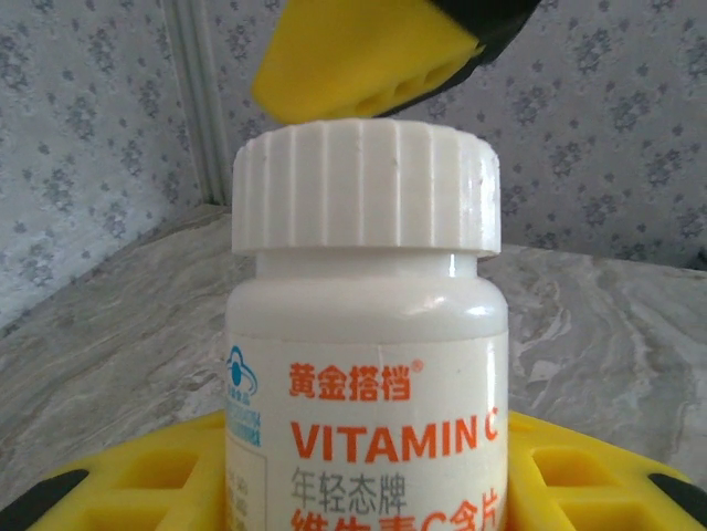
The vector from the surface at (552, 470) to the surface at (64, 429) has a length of 14.9 in.
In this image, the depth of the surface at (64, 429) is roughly 13.0 in.
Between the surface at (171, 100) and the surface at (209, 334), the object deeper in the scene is the surface at (171, 100).
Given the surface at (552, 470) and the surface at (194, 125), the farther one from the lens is the surface at (194, 125).
